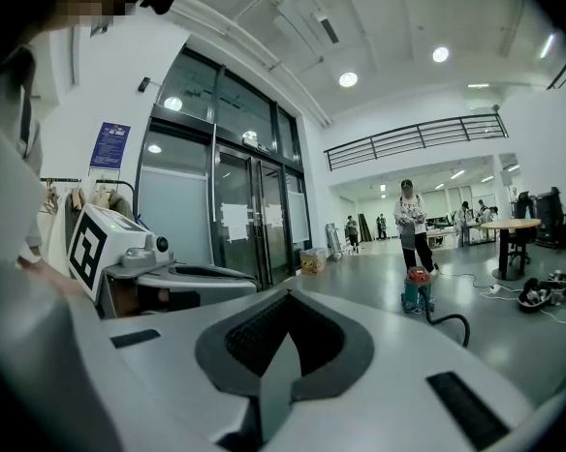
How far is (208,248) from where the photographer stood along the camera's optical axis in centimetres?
194.3

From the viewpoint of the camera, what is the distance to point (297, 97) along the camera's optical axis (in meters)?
3.49

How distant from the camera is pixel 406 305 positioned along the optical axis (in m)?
1.23

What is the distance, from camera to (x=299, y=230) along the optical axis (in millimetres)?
3809

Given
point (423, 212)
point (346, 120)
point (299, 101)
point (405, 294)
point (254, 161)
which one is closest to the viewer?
point (405, 294)

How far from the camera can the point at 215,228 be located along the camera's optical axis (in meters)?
1.95

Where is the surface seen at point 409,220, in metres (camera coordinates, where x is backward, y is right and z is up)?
(-1.876, 2.004, 0.074)

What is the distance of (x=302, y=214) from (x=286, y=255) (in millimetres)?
1334

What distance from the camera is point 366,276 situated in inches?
101.64

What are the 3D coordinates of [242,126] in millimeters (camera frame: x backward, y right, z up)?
(-2635, -854, 2069)

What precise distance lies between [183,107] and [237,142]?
1.08 m

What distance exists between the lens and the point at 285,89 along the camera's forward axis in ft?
10.44

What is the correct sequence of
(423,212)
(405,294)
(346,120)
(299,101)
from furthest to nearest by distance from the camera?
1. (346,120)
2. (299,101)
3. (423,212)
4. (405,294)

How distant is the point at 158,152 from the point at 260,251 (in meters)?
2.19

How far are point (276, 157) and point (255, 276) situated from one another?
254.5cm

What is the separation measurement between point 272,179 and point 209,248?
1.91 metres

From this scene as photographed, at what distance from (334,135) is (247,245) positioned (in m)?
5.02

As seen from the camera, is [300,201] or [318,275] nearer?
[318,275]

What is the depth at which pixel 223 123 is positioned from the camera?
7.406 feet

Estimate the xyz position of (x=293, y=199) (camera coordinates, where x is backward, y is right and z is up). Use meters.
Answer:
(-3.687, 0.257, 0.670)

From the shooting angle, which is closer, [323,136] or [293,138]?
[293,138]

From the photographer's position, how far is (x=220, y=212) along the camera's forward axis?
2.07m

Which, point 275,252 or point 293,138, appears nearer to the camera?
point 275,252
